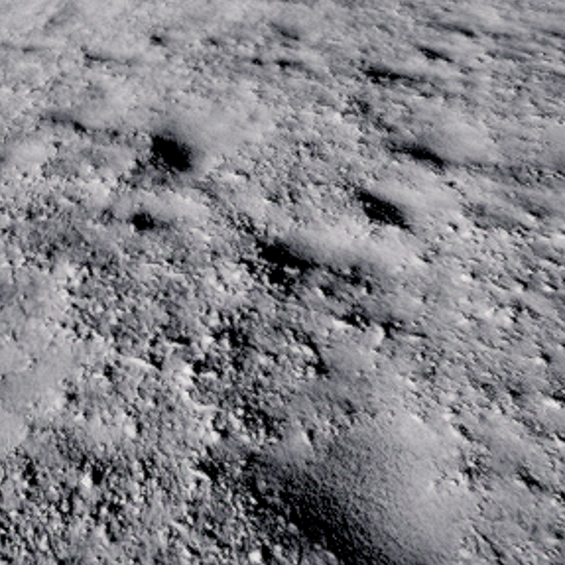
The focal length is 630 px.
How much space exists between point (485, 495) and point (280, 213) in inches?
116

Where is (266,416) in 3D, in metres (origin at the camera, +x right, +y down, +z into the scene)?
(-0.09, 0.74, 3.54)

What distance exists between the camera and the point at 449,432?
343cm

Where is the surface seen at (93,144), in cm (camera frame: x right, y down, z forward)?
(-204, -149, 662)

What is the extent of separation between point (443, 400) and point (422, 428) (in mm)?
252

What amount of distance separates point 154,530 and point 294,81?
20.2 feet

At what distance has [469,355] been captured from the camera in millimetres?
3908

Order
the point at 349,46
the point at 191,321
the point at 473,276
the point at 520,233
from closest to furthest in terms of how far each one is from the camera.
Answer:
the point at 191,321
the point at 473,276
the point at 520,233
the point at 349,46

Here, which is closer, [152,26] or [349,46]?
[349,46]

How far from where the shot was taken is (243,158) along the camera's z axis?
622cm

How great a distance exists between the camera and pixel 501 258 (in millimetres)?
4740

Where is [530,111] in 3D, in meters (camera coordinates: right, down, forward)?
(2.67, -1.86, 6.82)

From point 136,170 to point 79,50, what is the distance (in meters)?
4.32

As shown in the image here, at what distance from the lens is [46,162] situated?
6339mm

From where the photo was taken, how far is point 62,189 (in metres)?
5.86

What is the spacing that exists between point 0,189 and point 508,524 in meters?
5.16

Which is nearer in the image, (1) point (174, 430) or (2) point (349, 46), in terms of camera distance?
(1) point (174, 430)

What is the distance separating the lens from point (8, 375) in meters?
3.85

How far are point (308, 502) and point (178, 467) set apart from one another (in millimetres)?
692

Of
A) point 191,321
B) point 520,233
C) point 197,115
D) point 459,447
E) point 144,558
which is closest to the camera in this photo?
point 144,558

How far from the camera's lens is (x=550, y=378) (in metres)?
3.73

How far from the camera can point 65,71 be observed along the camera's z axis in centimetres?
854

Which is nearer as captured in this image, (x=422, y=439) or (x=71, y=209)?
(x=422, y=439)
